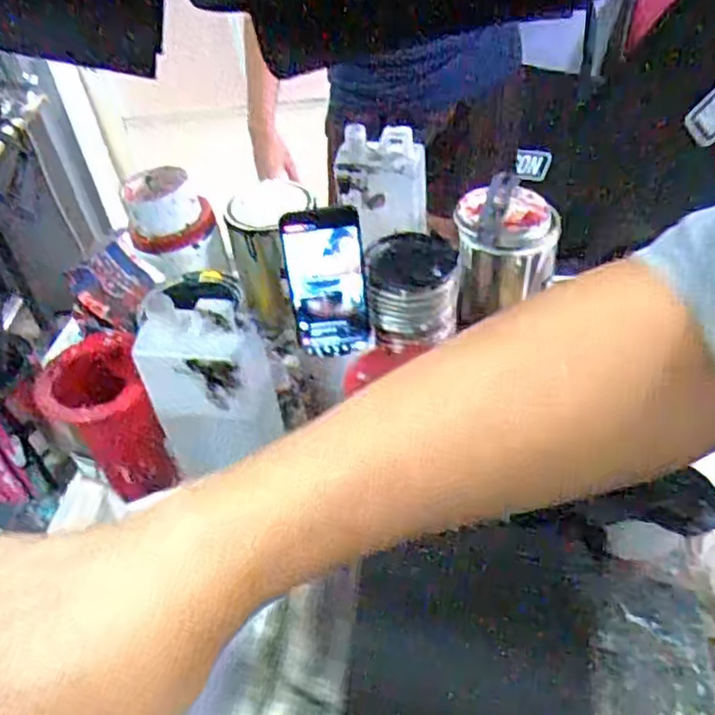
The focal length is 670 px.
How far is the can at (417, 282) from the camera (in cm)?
72.4
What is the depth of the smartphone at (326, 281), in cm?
67.1
